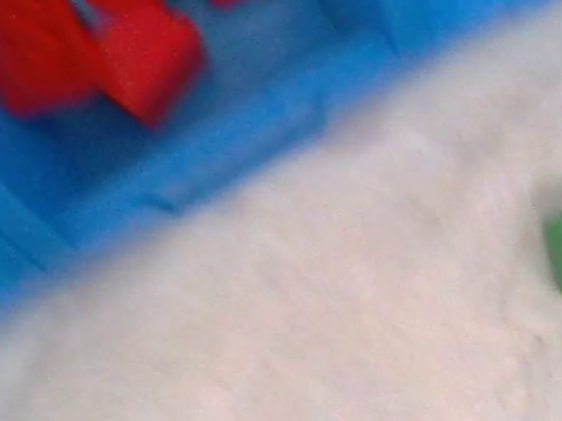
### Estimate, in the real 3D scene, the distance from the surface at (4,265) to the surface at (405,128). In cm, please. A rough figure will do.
16 cm

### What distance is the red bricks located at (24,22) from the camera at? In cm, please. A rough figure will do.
24 cm

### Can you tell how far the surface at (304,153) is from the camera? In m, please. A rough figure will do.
0.28 m

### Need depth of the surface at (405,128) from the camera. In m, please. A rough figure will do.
0.28 m

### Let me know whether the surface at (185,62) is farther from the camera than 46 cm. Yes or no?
No

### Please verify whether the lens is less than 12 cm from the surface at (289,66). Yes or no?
No

